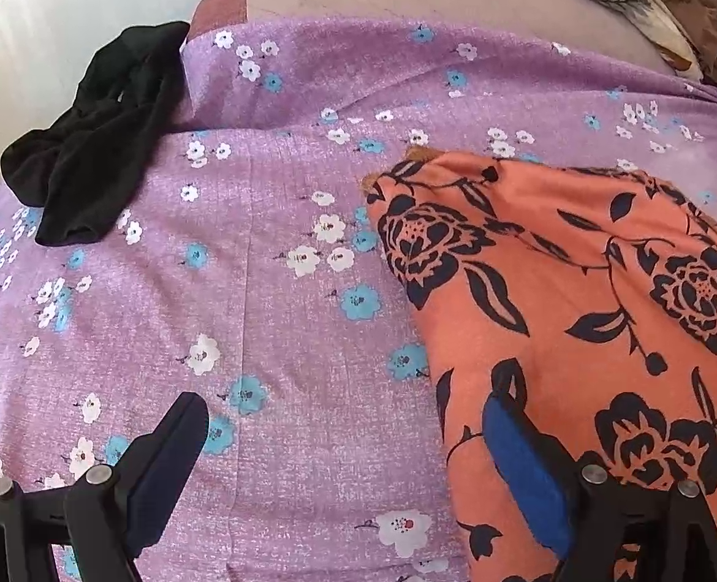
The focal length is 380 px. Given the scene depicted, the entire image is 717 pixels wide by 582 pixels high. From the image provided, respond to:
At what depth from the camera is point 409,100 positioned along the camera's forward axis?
362mm

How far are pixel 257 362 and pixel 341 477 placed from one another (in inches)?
3.09

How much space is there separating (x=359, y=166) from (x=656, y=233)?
0.23 m

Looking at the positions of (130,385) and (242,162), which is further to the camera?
(242,162)

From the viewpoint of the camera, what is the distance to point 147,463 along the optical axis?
7.0 centimetres

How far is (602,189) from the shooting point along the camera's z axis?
0.19 metres

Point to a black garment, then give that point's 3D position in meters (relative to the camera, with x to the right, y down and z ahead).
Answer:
(97, 135), at (-0.285, -0.173, 0.314)

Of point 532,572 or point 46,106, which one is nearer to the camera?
point 532,572

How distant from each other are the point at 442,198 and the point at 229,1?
0.39 metres

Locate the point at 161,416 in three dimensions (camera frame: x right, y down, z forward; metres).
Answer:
(-0.108, 0.070, 0.179)

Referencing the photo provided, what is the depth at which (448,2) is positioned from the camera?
323 mm

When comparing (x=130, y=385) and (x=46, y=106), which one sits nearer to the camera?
(x=130, y=385)

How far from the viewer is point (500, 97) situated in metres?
0.34

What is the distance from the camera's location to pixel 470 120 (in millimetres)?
330

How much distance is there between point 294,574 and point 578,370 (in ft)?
0.45

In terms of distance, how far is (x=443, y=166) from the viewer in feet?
0.69

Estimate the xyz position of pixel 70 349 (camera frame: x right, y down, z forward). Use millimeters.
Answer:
(-211, 43, 215)

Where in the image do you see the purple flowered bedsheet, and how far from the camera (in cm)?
[251,301], 22.6 cm

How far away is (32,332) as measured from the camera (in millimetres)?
231
